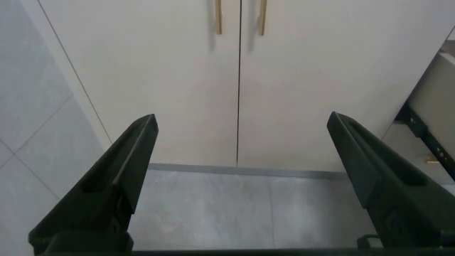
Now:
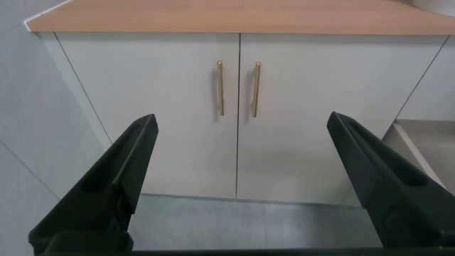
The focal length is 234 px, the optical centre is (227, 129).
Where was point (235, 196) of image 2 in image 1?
[236, 164]
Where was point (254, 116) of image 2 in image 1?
[261, 34]
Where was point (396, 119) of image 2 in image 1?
[441, 45]
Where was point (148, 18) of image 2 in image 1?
out of view
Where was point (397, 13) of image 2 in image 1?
out of view
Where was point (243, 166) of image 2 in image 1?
[245, 120]
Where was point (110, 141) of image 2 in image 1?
[82, 84]
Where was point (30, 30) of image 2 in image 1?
out of view
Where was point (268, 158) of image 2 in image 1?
[276, 108]
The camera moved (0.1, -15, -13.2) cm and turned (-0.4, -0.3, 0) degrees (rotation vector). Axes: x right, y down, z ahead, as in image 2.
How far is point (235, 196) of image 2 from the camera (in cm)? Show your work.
In image 1: (236, 164)
Lens distortion: small
Without the rotation = (236, 164) rotated by (0.4, 0.3, 0) degrees = (237, 162)
Parallax in y = 162 - 196 = -34 px
Pixels from centre = 162 - 129 = 33 px
Depth = (focal length * move down - pixels from centre * move ahead) / parallax = (234 * (-15) - 33 * (-13.2)) / (-34) = (-3510 - (-435.6)) / (-34) = -3074.4 / (-34) = 90.4 cm
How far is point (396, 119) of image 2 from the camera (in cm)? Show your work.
In image 1: (441, 45)
Lens distortion: small
Without the rotation = (441, 45) rotated by (0.4, 0.3, 0) degrees = (444, 43)
Parallax in y = 43 - 119 = -76 px
Pixels from centre = 43 - 129 = -86 px
Depth = (focal length * move down - pixels from centre * move ahead) / parallax = (234 * (-15) - (-86) * (-13.2)) / (-76) = (-3510 - 1135.2) / (-76) = -4645.2 / (-76) = 61.1 cm
